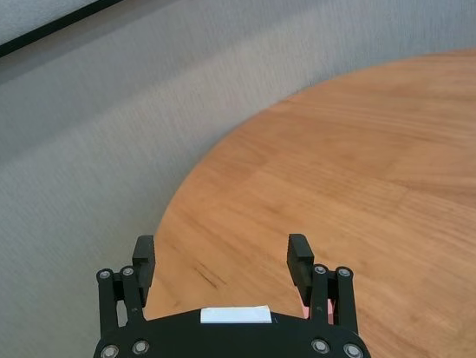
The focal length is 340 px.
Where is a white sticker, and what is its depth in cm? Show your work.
Pixel: (237, 314)
Edges: (200, 316), (270, 314)
Span in the image = √((270 − 200)² + (316 − 314)²) = 70 px
Real span ≈ 2.2 cm
Distance from the camera = focal length × real span ÷ span in the image = 340 × 2.2 ÷ 70 = 10.7 cm
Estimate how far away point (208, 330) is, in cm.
10.1
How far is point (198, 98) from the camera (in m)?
0.520
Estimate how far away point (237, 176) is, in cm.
44.4
